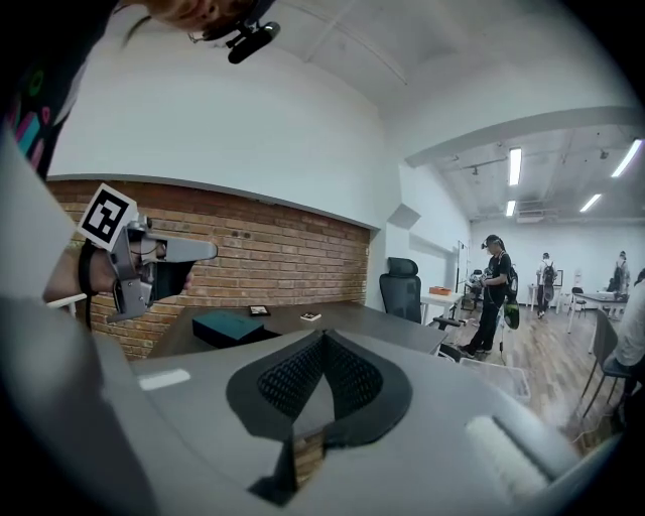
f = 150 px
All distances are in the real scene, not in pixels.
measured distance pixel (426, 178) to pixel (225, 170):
2656mm
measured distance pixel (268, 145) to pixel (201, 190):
486mm
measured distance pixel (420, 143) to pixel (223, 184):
1598mm
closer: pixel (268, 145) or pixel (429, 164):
Pixel (268, 145)
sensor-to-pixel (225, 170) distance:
664mm
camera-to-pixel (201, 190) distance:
706mm
